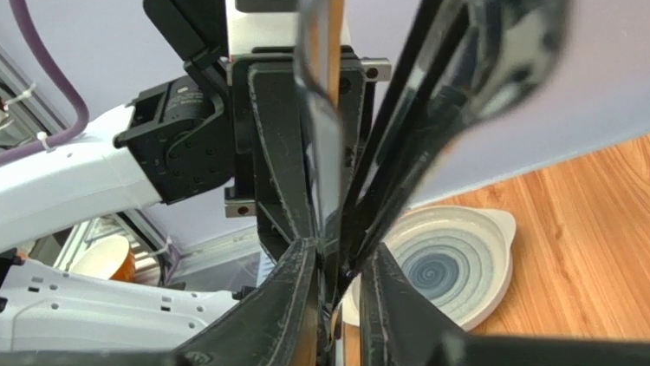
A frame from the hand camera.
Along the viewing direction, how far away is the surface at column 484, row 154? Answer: Around 73.8 centimeters.
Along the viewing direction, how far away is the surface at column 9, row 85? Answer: Around 69.4 centimeters.
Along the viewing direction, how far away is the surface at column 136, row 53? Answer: Around 67.6 centimeters.
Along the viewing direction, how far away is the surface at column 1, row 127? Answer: Around 72.1 centimeters.
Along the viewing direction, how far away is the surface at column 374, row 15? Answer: Around 64.0 centimeters.
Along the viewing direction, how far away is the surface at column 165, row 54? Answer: Around 67.5 centimeters.
